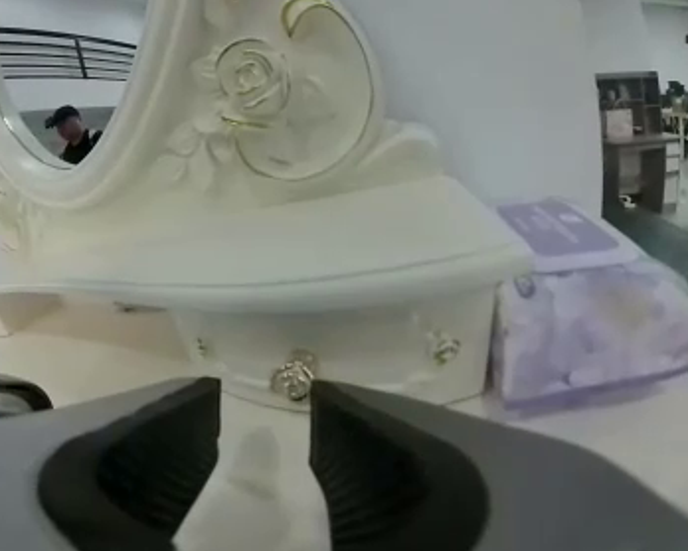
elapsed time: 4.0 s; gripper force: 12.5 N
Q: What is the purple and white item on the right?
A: It looks like a soft plastic-wrapped pack of tissues.
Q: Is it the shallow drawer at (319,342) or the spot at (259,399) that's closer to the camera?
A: the shallow drawer at (319,342)
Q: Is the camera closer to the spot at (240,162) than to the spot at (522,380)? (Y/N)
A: N
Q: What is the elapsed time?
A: 4.0 s
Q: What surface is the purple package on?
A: A pale, cream-white tabletop.
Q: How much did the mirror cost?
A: Can't tell from the photo.
